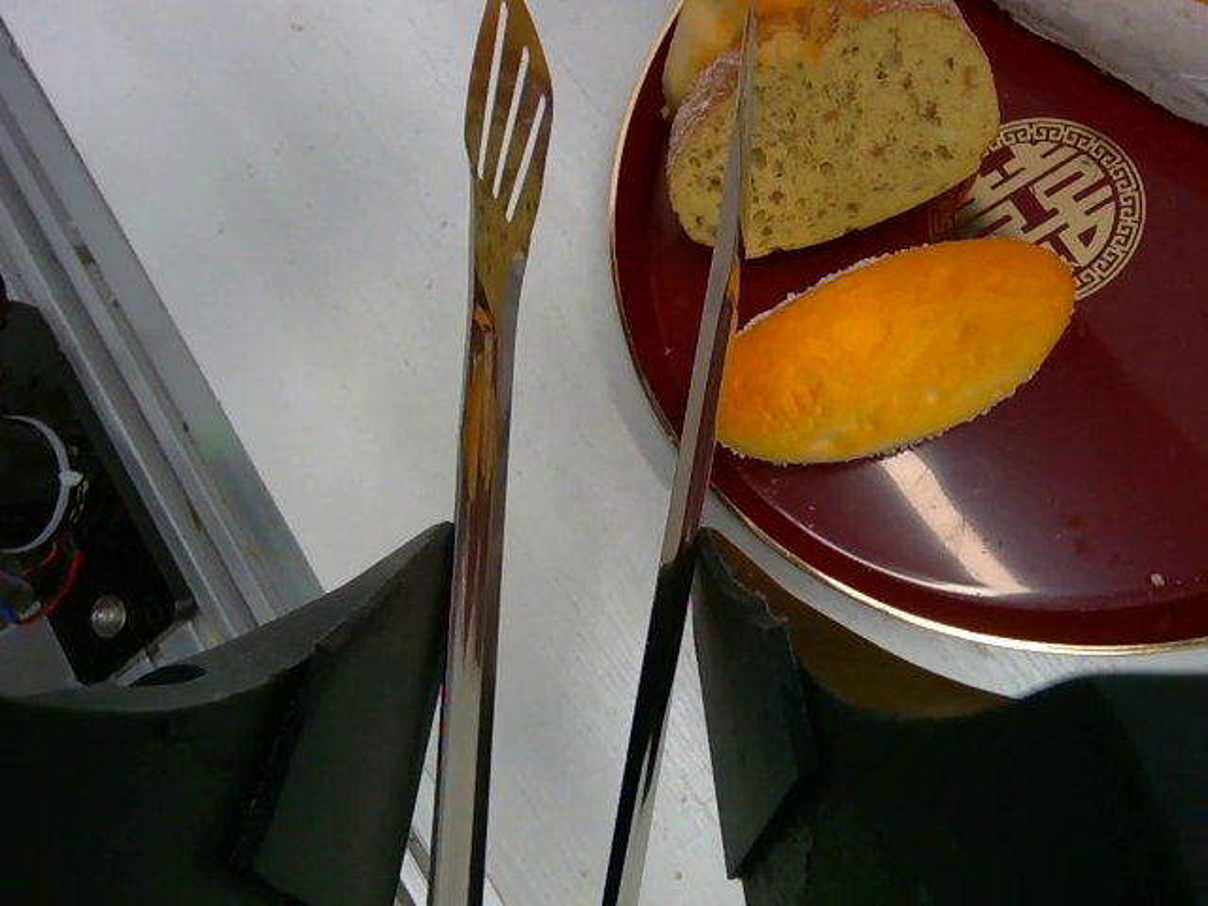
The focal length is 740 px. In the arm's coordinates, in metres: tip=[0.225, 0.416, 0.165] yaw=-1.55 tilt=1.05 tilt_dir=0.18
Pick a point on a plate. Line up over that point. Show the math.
Plate: at (1042, 527)
Spot straight below the gripper: (685, 557)
Error right in the picture ≈ 0.125 m
Error up in the picture ≈ 0.010 m
Picture right, in the arm's axes = (cos(yaw), sin(yaw)) = (cos(-1.55), sin(-1.55)) = (0.021, -1.000)
Picture up, in the arm's axes = (-sin(yaw), cos(yaw)) = (1.000, 0.021)
Move = error right * picture right + error up * picture up = 0.125 * (0.021, -1.000) + 0.010 * (1.000, 0.021) = (0.013, -0.125) m
Goal = tip + move = (0.225, 0.416) + (0.013, -0.125) = (0.238, 0.291) m
Length of the move = sqrt(0.013^2 + (-0.125)^2) = 0.126 m
Lined up before the move (within 0.02 m)? 0.126 >= 0.02, so no
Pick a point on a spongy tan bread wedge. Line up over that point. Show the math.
Spongy tan bread wedge: at (878, 102)
Spot straight below the gripper: (685, 557)
Error right in the picture ≈ 0.072 m
Error up in the picture ≈ 0.148 m
Picture right, in the arm's axes = (cos(yaw), sin(yaw)) = (cos(-1.55), sin(-1.55)) = (0.021, -1.000)
Picture up, in the arm's axes = (-sin(yaw), cos(yaw)) = (1.000, 0.021)
Move = error right * picture right + error up * picture up = 0.072 * (0.021, -1.000) + 0.148 * (1.000, 0.021) = (0.150, -0.069) m
Goal = tip + move = (0.225, 0.416) + (0.150, -0.069) = (0.375, 0.347) m
Length of the move = sqrt(0.150^2 + (-0.069)^2) = 0.165 m
Lined up before the move (within 0.02 m)? 0.165 >= 0.02, so no
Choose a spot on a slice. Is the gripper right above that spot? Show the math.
Slice: at (920, 338)
Spot straight below the gripper: (685, 557)
Error right in the picture ≈ 0.080 m
Error up in the picture ≈ 0.064 m
Picture right, in the arm's axes = (cos(yaw), sin(yaw)) = (cos(-1.55), sin(-1.55)) = (0.021, -1.000)
Picture up, in the arm's axes = (-sin(yaw), cos(yaw)) = (1.000, 0.021)
Move = error right * picture right + error up * picture up = 0.080 * (0.021, -1.000) + 0.064 * (1.000, 0.021) = (0.066, -0.079) m
Goal = tip + move = (0.225, 0.416) + (0.066, -0.079) = (0.291, 0.337) m
Length of the move = sqrt(0.066^2 + (-0.079)^2) = 0.103 m
Lined up (within 0.02 m)? 0.103 >= 0.02, so no
